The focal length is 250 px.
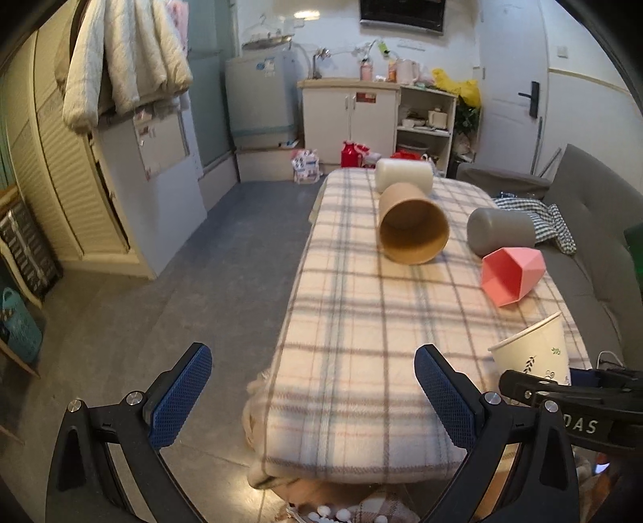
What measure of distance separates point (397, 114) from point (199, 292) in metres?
1.766

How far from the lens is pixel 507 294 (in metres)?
0.235

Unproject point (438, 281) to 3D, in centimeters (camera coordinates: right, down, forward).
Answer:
(15.1, 0.6, 26.7)

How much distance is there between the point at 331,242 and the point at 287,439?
24.3 cm

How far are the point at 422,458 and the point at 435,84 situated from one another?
2.266m

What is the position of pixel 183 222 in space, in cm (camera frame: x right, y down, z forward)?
(-72.9, -30.5, 124.8)

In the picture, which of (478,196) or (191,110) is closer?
(478,196)

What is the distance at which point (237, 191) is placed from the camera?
1.784 meters

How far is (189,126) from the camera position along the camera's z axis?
115.8 cm

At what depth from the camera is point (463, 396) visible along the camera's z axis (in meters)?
0.064

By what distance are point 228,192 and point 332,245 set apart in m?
1.719

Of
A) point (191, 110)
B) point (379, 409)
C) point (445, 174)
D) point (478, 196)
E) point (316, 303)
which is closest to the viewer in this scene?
point (379, 409)

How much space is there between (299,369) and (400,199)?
0.200 meters

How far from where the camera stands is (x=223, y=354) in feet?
2.497

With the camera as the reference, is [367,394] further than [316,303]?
No

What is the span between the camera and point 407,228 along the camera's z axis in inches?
13.50

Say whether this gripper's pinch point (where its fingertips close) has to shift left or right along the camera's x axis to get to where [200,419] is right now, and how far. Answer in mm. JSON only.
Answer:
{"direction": "left", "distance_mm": 329}

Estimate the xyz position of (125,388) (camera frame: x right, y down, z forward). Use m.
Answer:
(-0.669, 0.403, 0.628)

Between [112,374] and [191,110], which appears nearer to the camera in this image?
[112,374]

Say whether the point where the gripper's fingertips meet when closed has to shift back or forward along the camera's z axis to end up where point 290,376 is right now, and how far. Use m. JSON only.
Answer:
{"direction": "forward", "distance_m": 0.063}

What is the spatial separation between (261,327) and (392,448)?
74.6 cm

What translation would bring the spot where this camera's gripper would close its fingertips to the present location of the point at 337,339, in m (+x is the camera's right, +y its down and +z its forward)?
(0.024, 0.023, 0.088)

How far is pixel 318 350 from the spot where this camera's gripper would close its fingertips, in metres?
0.087

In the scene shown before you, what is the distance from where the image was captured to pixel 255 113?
1533 millimetres

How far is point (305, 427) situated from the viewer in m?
0.160

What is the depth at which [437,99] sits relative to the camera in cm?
145.4

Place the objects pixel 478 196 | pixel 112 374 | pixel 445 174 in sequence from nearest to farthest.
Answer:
pixel 478 196 < pixel 112 374 < pixel 445 174
